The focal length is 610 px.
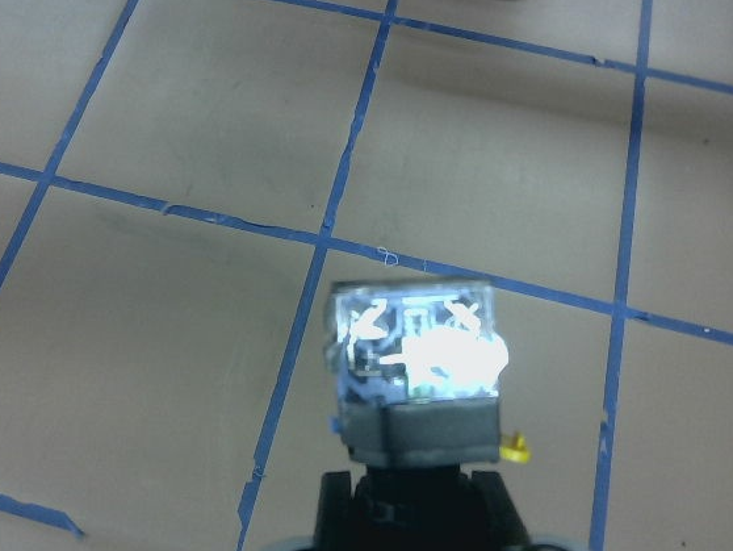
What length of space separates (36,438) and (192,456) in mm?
113

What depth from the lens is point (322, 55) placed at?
1.844 ft

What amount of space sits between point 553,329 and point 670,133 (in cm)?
21.8

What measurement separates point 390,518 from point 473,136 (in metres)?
0.454

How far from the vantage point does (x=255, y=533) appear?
409 millimetres

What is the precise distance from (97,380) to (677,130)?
0.522 metres

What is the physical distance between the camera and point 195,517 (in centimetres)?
41.2

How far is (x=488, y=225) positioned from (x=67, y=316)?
0.338 meters

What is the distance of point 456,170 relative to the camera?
20.50 inches

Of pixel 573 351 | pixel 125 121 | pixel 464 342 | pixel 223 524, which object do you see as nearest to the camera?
pixel 464 342

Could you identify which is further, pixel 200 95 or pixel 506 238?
pixel 200 95

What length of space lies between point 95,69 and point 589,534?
55.4 cm

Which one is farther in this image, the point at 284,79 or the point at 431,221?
the point at 284,79

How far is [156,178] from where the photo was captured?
51.0cm

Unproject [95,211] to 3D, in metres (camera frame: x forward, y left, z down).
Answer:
(0.497, 0.221, -0.053)

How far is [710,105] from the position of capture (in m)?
0.551

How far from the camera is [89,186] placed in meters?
0.506

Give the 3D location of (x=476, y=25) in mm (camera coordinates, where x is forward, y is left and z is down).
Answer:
(580, -103, -234)

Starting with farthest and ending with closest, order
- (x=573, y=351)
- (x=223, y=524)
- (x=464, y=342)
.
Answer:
(x=573, y=351)
(x=223, y=524)
(x=464, y=342)

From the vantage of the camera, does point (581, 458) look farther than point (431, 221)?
No

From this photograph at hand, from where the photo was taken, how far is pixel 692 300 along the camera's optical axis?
481 millimetres

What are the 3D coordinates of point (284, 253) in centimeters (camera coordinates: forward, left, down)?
(48.8, 6.6, -1.8)

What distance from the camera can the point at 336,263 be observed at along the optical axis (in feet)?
1.592
